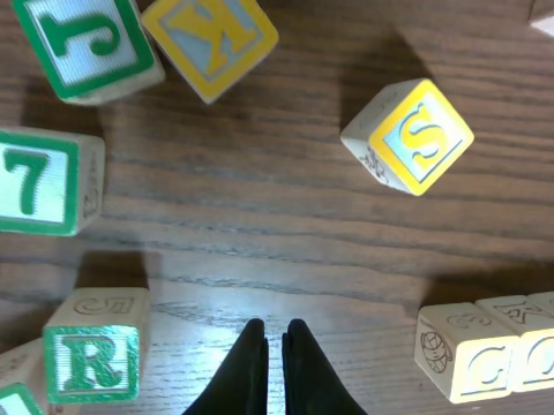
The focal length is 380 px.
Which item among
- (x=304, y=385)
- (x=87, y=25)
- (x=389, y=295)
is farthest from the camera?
(x=389, y=295)

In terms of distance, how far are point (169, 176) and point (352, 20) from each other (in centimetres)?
9.5

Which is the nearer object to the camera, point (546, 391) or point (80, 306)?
point (80, 306)

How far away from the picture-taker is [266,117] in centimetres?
14.9

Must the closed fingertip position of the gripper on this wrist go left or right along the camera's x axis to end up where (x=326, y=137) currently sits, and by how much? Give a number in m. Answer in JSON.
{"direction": "right", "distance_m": 0.022}

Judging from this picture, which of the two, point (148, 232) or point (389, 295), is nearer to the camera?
point (148, 232)

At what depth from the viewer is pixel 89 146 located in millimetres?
120

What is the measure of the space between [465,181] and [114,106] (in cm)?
15.2

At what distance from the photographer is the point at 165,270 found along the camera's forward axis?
0.507ft

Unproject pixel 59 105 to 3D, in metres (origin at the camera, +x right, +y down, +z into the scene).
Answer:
(-0.079, -0.037, 0.134)

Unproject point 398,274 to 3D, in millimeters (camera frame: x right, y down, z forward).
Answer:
(57, 31, 176)

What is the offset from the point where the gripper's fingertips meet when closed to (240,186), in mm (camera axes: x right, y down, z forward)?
(-12, -43, 58)

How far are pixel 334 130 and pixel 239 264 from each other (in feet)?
0.23

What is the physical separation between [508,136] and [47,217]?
0.615 ft

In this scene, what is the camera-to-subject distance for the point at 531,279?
0.624 ft

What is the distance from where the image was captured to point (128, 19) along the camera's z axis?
0.11 m

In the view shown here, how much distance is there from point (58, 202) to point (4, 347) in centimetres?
8.2

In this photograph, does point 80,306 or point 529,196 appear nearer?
point 80,306

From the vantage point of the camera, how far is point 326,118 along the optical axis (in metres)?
0.15

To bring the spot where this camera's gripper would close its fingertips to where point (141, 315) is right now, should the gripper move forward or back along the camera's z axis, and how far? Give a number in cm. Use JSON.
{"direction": "forward", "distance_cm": 4.0}

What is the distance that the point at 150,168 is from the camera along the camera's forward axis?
145 mm

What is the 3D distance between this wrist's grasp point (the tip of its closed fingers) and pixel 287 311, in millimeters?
75

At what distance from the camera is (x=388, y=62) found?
153mm

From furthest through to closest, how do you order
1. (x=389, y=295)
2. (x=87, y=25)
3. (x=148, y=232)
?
(x=389, y=295), (x=148, y=232), (x=87, y=25)

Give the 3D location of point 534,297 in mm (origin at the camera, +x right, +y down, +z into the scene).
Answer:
(128, 45, 187)

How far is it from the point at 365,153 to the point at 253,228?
54mm

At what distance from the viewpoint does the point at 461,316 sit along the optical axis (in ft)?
0.56
